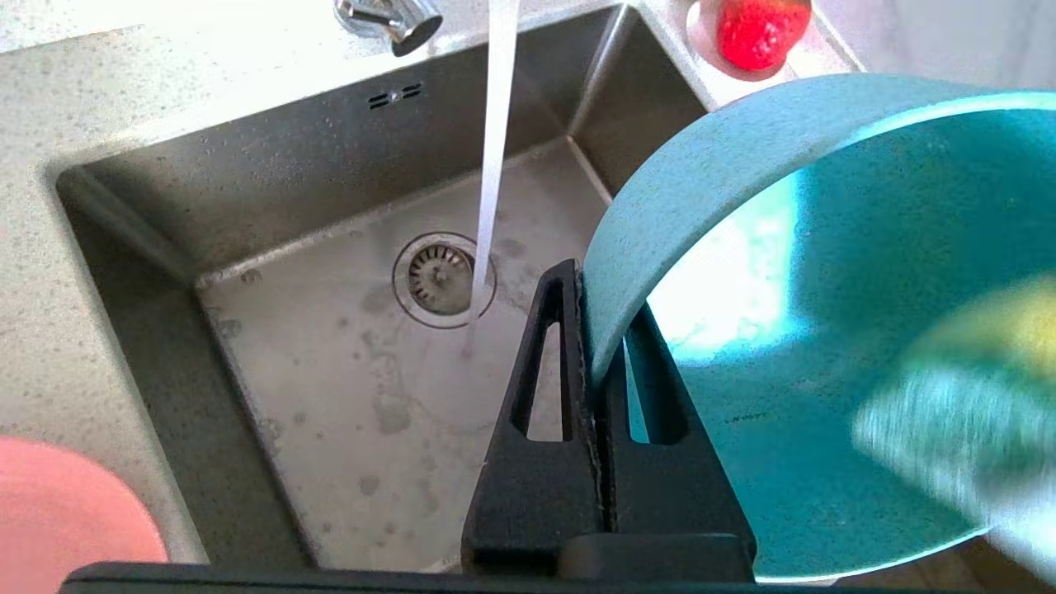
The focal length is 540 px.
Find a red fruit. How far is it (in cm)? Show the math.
Pixel: (760, 29)
Opposite edges: (715, 37), (803, 37)
Apparent span = 803 - 715 = 88 px
Real span: about 7.7 cm
Depth = focal length * real span / apparent span = 540 * 7.7 / 88 = 47.2 cm
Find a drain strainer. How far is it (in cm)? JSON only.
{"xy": [440, 281], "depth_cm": 61.2}
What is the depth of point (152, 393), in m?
0.345
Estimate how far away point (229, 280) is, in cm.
56.5
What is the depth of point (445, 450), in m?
0.553
